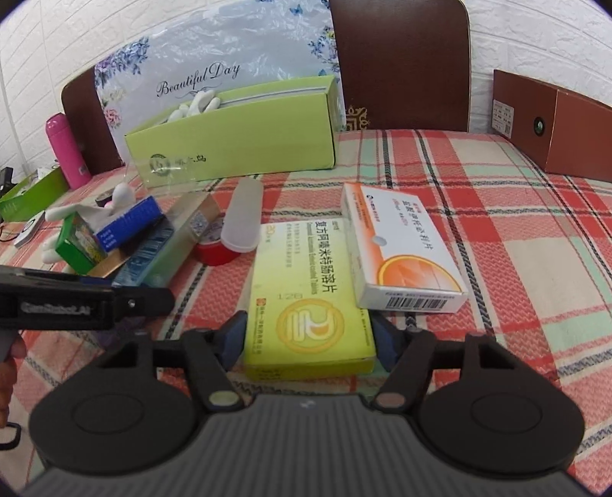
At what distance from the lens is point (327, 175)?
12.08 inches

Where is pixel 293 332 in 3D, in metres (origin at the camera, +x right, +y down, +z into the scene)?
(-0.006, 0.039, 0.128)

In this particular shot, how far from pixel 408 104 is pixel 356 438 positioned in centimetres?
45.6

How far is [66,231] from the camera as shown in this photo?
195 mm

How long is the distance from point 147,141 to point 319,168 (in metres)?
0.228

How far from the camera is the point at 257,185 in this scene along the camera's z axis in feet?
0.949

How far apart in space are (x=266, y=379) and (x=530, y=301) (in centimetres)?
17.7

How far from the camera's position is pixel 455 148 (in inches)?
12.64

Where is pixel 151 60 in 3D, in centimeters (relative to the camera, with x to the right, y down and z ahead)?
(-28.0, -33.9, 37.5)

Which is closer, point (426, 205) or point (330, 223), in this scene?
point (330, 223)

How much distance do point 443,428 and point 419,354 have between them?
1.33 inches

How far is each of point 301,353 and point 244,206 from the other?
0.148 metres

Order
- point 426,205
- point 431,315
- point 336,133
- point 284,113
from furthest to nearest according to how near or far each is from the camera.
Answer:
1. point 336,133
2. point 284,113
3. point 426,205
4. point 431,315

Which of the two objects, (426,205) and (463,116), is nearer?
(426,205)

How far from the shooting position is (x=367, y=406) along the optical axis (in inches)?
2.21

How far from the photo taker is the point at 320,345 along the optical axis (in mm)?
122

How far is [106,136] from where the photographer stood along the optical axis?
486mm

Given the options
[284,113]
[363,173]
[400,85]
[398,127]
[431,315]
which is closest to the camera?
[431,315]

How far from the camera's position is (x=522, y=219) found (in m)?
0.210

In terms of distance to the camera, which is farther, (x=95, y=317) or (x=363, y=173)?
(x=363, y=173)

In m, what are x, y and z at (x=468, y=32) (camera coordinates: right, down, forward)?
(0.250, -0.330, 0.287)

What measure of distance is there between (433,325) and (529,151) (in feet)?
1.030

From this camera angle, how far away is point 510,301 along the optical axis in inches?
6.04
